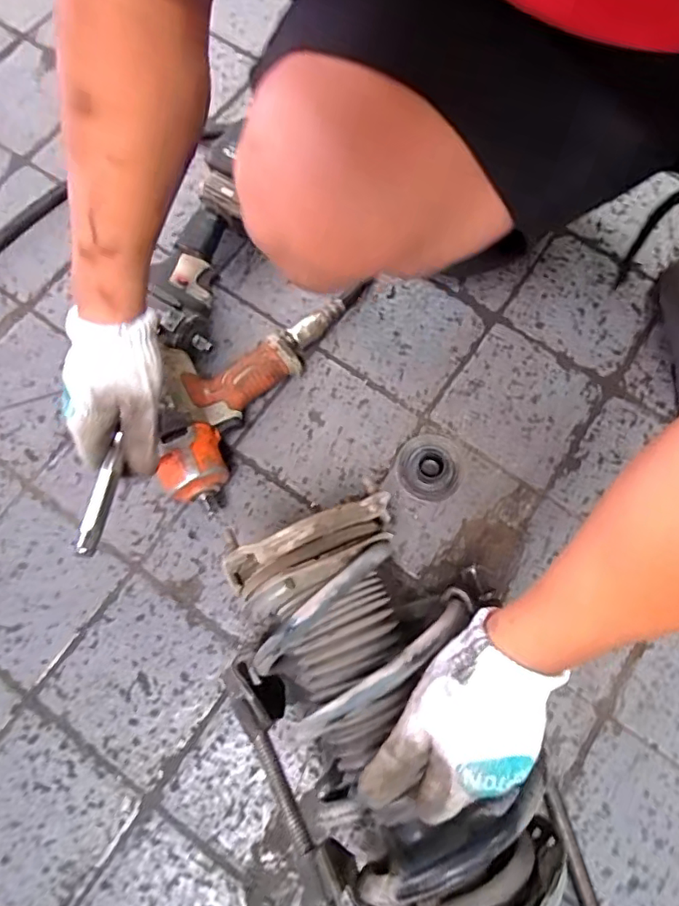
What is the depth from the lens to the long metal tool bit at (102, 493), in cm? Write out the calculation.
Opposite edges: (122, 432), (80, 555)
Physical size across the line of sight ≈ 10.1 cm
Apparent size = √((122 − 80)² + (555 − 432)²) = 130 px
Focal length ≈ 570 px
Depth = focal length × physical size / apparent size = 570 × 10.1 / 130 = 44.3 cm
